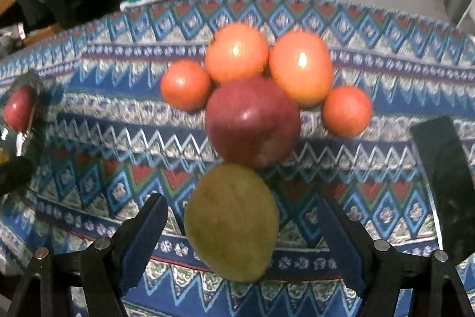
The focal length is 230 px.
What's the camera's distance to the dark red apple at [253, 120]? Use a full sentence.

The camera is separated from the dark red apple at [253, 120] by 5.9 inches.

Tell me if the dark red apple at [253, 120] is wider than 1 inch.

Yes.

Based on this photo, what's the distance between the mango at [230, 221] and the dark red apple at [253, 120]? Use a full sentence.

In the real scene, the mango at [230, 221] and the dark red apple at [253, 120] are separated by 2.6 inches, point to point.

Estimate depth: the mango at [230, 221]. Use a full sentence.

The mango at [230, 221] has a depth from the camera of 5.1 inches.

